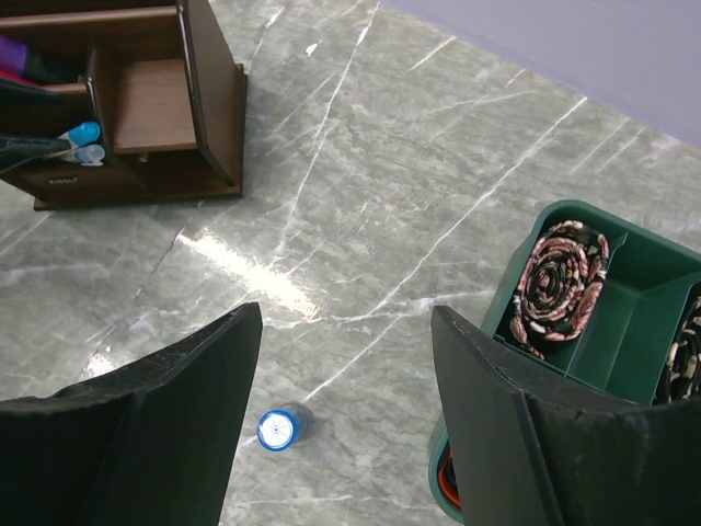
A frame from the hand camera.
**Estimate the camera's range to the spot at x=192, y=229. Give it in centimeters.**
Looks like 40.8 cm.

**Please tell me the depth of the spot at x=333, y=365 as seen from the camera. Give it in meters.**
Maybe 0.373 m.

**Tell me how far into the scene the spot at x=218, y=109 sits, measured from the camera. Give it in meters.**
0.363 m.

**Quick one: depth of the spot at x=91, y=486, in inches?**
The spot at x=91, y=486 sits about 2.4 in away.

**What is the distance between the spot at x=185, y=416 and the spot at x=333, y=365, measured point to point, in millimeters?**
Straight line: 293 mm.

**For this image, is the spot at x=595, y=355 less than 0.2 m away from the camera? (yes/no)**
no

